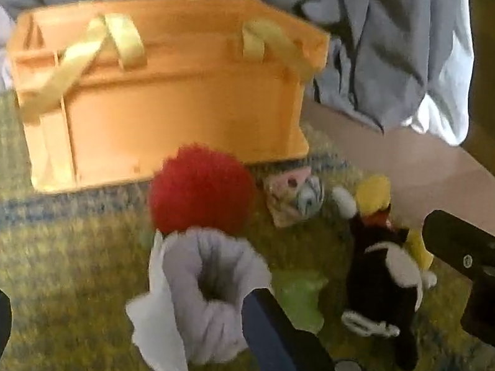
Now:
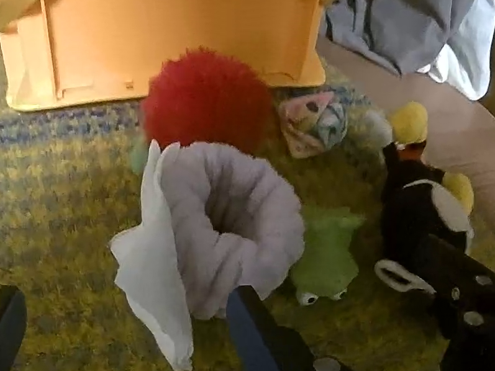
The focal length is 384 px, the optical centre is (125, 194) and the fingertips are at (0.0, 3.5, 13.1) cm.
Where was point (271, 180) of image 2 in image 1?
[250, 256]
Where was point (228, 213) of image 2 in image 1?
[217, 282]
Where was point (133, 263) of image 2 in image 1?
[144, 323]
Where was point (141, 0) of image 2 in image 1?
[145, 97]
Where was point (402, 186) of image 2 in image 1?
[364, 250]
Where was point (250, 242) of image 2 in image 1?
[231, 307]
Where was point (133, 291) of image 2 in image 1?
[144, 345]
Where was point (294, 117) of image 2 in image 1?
[276, 192]
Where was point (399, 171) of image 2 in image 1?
[364, 236]
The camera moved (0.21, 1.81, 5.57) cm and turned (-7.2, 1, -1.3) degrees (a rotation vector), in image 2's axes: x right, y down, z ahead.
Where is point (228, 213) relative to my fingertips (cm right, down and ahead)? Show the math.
Same point in image 1: (217, 282)
Lens distortion: small
With the camera's turn undone = (217, 282) rotated by (7.2, -1, 1.3) degrees = (207, 234)
Disparity in x = 207 − 228 = -21 px
Pixels from centre = 207 − 125 = 82 px
Depth = (focal length × move right − pixels from centre × move ahead) ÷ disparity = (384 × 0.21 − 82 × 5.57) ÷ (-21) = (80.64 − 456.74) ÷ (-21) = -376.1 ÷ (-21) = 17.9 cm
Right of the camera = (x − centre x) × depth ÷ focal length = (228 − 125) × 17.9 ÷ 384 = 4.8 cm
Down from the camera = (y − centre y) × depth ÷ focal length = (213 − 194) × 17.9 ÷ 384 = 0.9 cm
Offset = (right, down, depth) − fingertips = (4.8, 0.9, 17.9) − (0.0, 3.5, 13.1) = (4.8, -2.6, 4.8) cm
Is that point where the fingertips would close? no
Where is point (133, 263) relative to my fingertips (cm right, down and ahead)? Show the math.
Same point in image 1: (144, 323)
Lens distortion: too large to triangulate
Estimated depth ≈ 12.4 cm
Right of the camera = (x − centre x) × depth ÷ focal length = (133 − 125) × 12.4 ÷ 384 = 0.3 cm
Down from the camera = (y − centre y) × depth ÷ focal length = (263 − 194) × 12.4 ÷ 384 = 2.2 cm
Offset = (right, down, depth) − fingertips = (0.3, 2.2, 12.4) − (0.0, 3.5, 13.1) = (0.3, -1.3, -0.7) cm
Is that point where the fingertips would close? maybe
